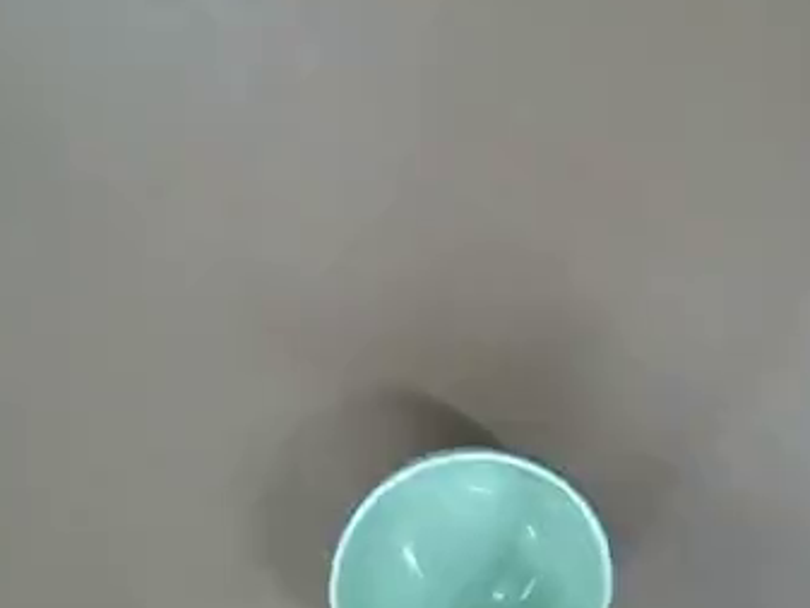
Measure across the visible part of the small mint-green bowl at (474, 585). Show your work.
True span ≈ 12.2 cm
Edge pixels: (330, 582), (611, 582)
Apparent span = 611 - 330 = 281 px
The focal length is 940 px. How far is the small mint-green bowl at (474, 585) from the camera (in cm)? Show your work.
Depth = focal length × true span / apparent span = 940 × 12.2 / 281 = 40.8 cm
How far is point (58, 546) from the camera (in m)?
0.426
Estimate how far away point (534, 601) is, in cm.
43.2
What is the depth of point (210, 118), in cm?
40.3
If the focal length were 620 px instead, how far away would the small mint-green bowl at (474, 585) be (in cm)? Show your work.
Depth = focal length × true span / apparent span = 620 × 12.2 / 281 = 26.9 cm
